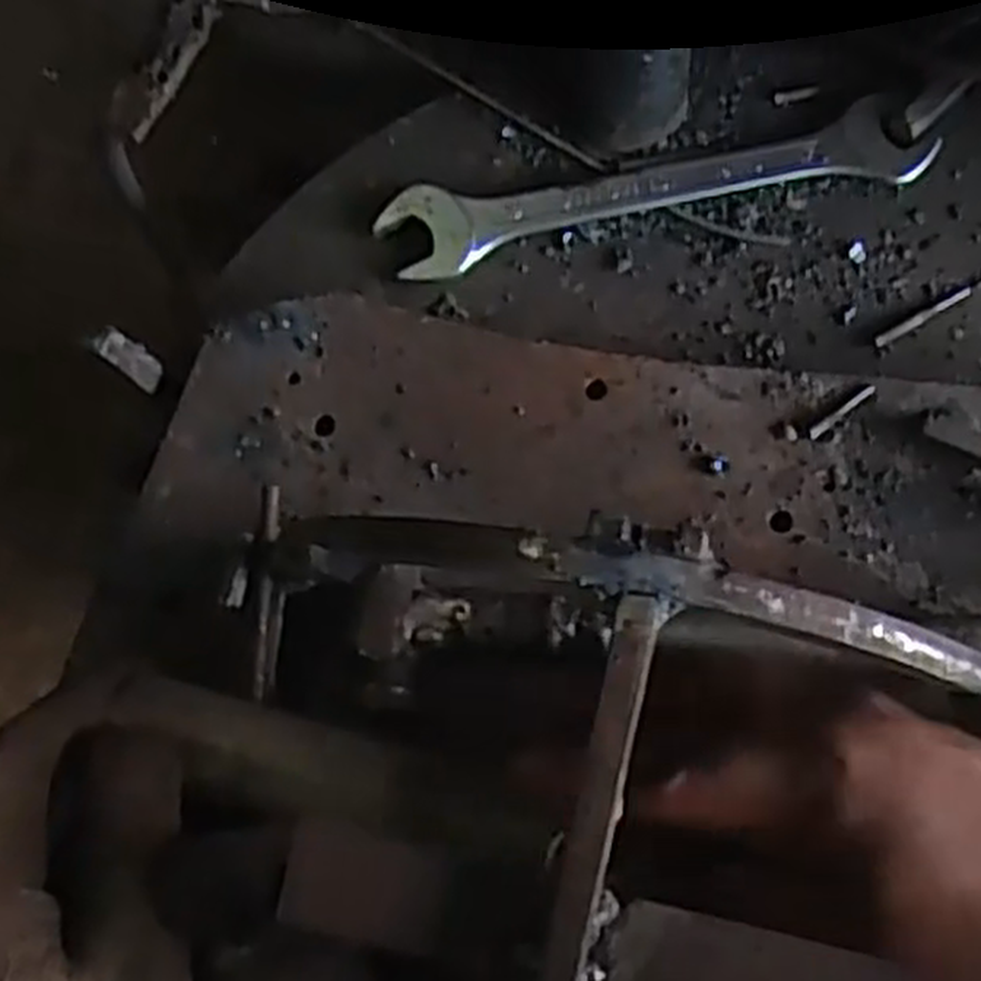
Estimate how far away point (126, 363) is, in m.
0.38
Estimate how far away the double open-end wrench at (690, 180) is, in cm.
43.0
